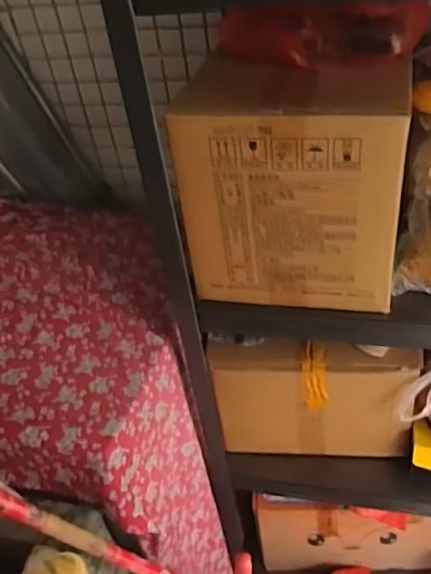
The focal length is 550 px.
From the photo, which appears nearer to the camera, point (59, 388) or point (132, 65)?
point (132, 65)

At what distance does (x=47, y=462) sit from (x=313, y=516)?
629 mm

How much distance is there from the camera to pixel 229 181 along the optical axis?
0.663 meters

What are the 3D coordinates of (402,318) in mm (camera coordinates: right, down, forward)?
(265, 44, 758)

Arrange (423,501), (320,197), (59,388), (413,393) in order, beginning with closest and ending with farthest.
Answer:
1. (320,197)
2. (59,388)
3. (413,393)
4. (423,501)

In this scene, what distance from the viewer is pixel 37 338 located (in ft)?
2.868

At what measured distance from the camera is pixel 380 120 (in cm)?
57.1

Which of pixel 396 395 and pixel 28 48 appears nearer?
pixel 396 395

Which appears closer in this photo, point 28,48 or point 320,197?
point 320,197

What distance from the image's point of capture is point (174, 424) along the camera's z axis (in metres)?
0.890

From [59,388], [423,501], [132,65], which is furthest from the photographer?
[423,501]

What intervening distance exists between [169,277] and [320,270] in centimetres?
21.0

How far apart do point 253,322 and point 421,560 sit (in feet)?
2.447

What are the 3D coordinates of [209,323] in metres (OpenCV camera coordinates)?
(-0.009, 0.065, 0.966)

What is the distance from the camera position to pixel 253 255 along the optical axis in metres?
0.733

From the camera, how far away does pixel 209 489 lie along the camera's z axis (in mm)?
1040

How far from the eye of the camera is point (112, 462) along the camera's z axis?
74.4 centimetres

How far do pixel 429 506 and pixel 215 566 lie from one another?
1.437ft

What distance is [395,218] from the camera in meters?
0.640

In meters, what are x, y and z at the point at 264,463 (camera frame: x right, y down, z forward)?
(0.097, 0.342, 1.065)

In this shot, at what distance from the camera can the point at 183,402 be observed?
0.902m

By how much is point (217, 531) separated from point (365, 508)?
11.66 inches

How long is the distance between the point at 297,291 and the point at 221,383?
30.2 cm
